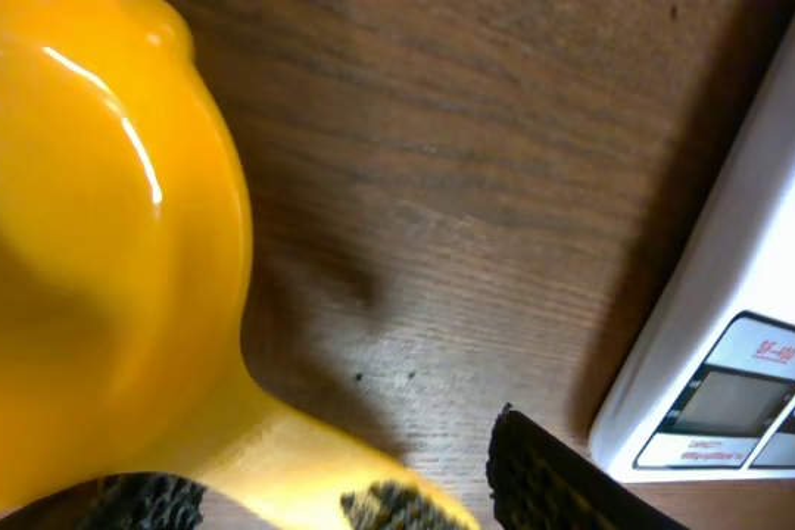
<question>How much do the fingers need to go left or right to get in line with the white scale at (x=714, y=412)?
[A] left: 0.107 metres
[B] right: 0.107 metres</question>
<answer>B</answer>
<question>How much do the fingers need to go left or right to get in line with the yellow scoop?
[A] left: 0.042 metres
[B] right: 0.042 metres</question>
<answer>A</answer>
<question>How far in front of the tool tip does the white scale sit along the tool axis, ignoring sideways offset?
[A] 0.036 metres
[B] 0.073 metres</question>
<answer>A</answer>
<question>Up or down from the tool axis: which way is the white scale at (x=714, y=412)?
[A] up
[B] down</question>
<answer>B</answer>
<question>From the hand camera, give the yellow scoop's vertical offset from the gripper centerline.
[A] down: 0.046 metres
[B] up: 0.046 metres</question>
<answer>B</answer>
